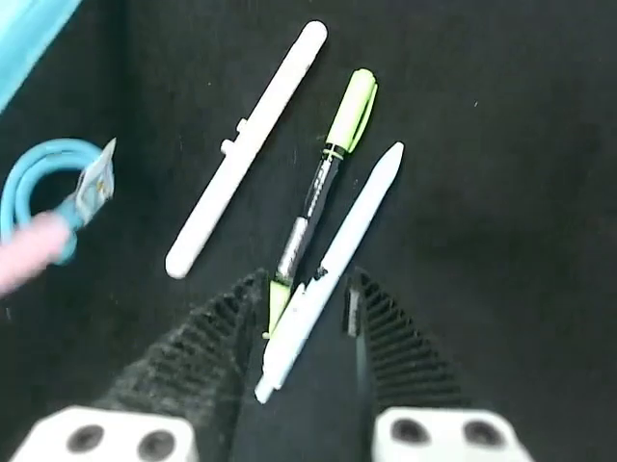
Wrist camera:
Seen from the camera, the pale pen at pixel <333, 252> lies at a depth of 22 cm.
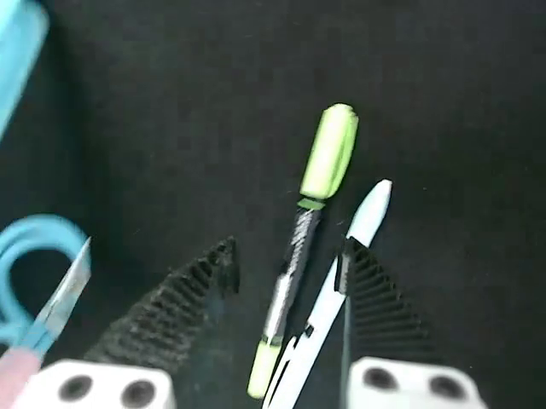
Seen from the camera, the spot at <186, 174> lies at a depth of 19 cm.
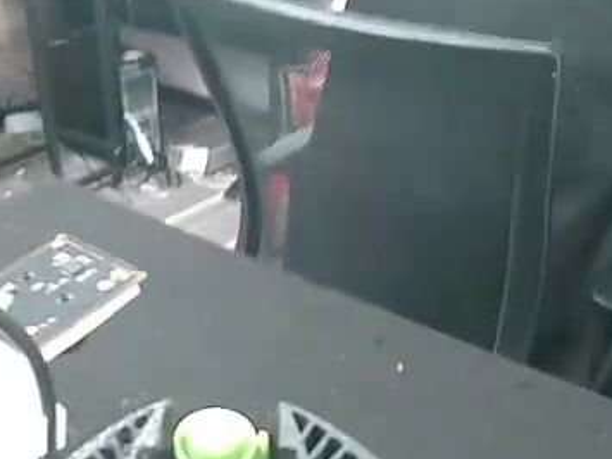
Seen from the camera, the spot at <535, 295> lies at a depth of 74 cm.
